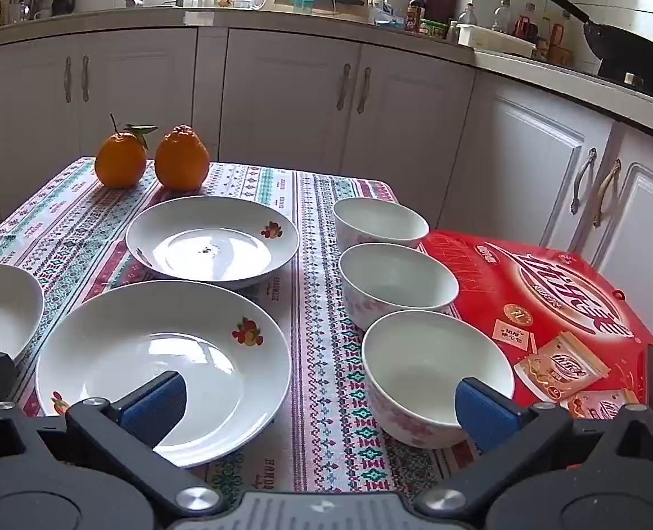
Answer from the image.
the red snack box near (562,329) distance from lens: 44 centimetres.
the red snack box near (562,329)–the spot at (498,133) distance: 78 centimetres.
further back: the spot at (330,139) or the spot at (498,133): The spot at (330,139).
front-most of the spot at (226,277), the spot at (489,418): The spot at (489,418).
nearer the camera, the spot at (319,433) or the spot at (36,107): The spot at (319,433).
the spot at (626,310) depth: 50 centimetres.
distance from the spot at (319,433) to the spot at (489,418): 19 centimetres.
